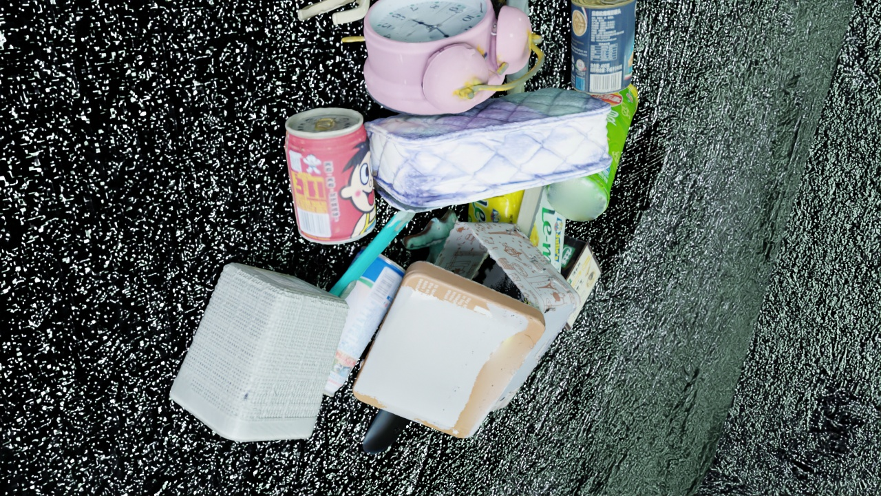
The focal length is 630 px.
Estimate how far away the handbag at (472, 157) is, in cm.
53.6
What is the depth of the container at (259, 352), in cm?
50.2
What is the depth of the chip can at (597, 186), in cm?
77.8
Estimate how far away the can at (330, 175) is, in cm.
50.8
